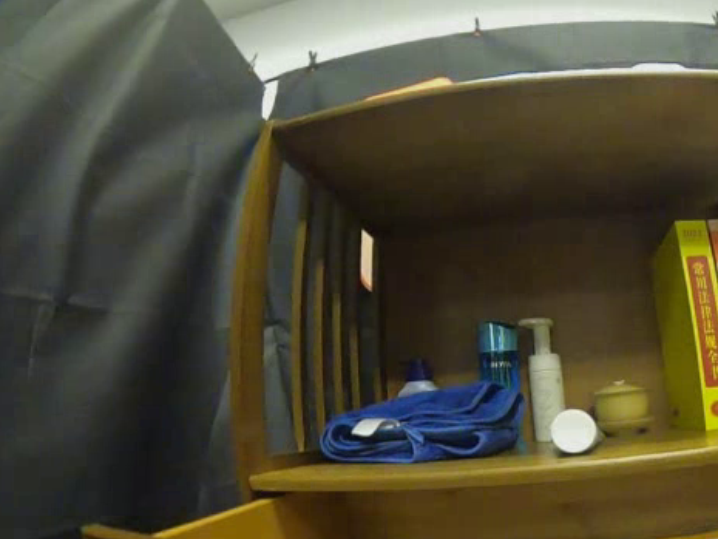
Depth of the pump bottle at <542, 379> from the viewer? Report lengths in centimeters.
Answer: The camera sees the pump bottle at <542, 379> at a depth of 61.4 cm.
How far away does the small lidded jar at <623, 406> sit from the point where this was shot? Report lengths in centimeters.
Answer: Relative to the camera, the small lidded jar at <623, 406> sits at a depth of 52.8 cm.
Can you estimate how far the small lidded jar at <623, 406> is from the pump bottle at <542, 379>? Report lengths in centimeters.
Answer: The Euclidean distance from the pump bottle at <542, 379> to the small lidded jar at <623, 406> measures 11.8 cm.
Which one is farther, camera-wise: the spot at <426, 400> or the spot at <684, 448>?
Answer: Of the spot at <426, 400> and the spot at <684, 448>, the camera is farther from the spot at <426, 400>.
